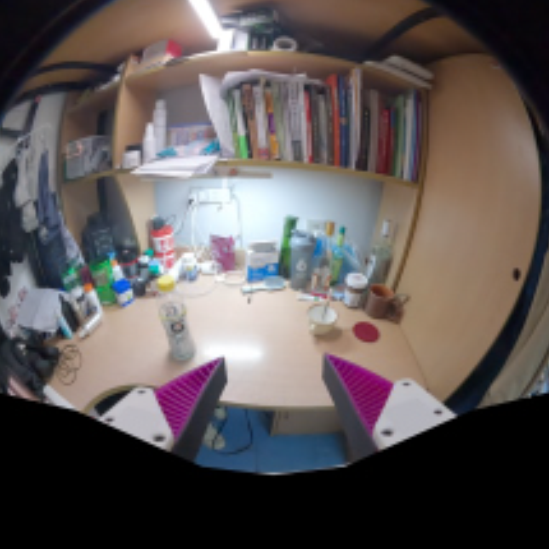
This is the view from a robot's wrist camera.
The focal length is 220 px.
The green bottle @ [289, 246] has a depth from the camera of 81.0 centimeters.
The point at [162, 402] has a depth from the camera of 8.2 centimeters.
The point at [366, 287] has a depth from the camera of 76.1 centimeters.
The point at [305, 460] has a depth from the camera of 83.8 centimeters.
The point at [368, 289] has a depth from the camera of 80.8 centimeters.
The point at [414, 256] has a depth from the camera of 64.2 centimeters.
